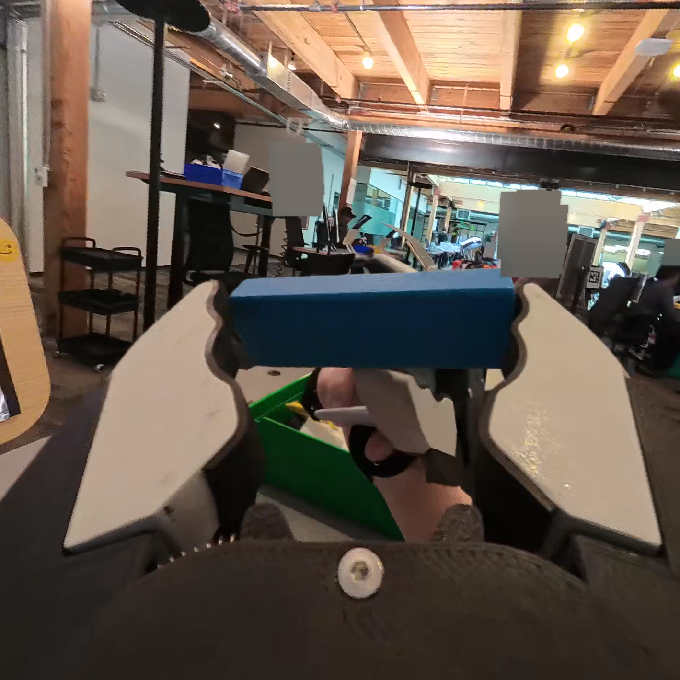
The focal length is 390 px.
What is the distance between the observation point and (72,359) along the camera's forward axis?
2.585 m

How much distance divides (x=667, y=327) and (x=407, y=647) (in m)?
5.162

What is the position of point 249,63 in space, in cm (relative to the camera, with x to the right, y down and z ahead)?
(-100.1, -315.0, 416.5)

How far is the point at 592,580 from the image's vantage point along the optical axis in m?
0.053

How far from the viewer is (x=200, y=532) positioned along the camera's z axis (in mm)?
71

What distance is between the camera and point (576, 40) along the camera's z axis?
146.50 inches

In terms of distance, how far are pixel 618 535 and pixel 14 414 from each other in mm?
497

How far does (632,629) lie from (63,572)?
0.239ft

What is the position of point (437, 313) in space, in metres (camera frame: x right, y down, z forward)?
(0.031, -0.009, 0.118)

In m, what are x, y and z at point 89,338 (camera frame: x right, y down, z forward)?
(-1.602, -0.041, 2.675)

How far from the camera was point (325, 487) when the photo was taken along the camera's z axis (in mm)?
531

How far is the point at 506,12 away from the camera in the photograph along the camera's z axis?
297.6 centimetres

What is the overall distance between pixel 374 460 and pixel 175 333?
0.483ft

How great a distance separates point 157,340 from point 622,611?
10.0 cm

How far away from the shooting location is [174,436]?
76 millimetres

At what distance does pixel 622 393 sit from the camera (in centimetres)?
7.8

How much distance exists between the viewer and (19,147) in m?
3.805
